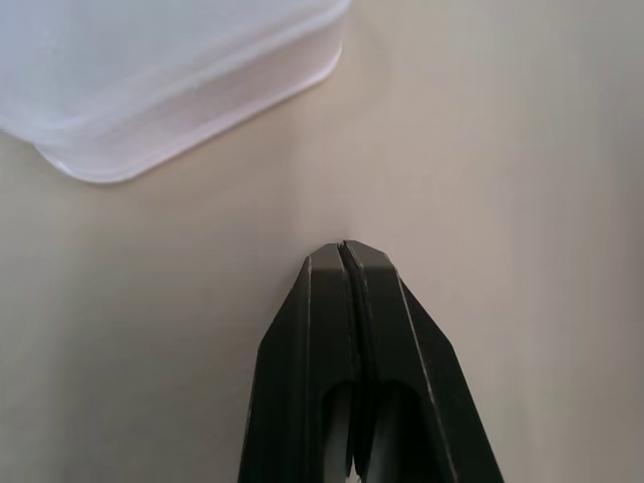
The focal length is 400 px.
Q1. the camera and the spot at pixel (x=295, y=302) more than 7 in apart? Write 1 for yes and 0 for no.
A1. 0

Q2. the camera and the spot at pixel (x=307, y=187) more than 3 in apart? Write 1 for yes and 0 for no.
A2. 1

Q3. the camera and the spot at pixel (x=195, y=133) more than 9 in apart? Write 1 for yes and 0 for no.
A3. 0

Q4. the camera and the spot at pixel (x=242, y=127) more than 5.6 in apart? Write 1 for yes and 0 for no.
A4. 0

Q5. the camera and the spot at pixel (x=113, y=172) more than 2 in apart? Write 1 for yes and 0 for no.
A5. 1

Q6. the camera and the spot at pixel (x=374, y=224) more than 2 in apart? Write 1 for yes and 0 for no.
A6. 1

